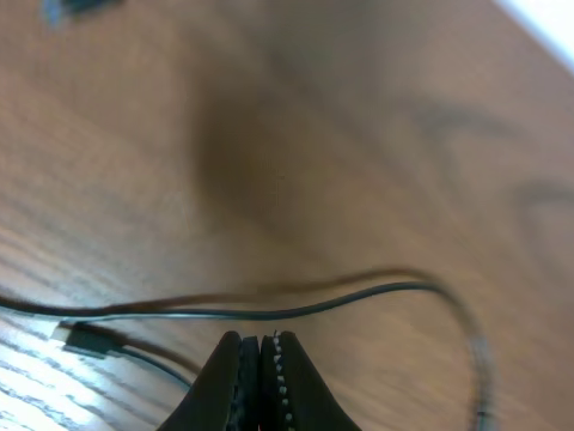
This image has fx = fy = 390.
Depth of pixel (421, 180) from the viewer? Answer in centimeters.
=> 24.0 cm
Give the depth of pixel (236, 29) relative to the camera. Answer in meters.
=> 0.203 m
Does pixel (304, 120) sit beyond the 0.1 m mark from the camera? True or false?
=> true
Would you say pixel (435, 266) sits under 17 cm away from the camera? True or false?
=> false
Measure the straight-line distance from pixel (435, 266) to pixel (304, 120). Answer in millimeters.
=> 121 mm
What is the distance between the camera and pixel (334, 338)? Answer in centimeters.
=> 22.6 cm
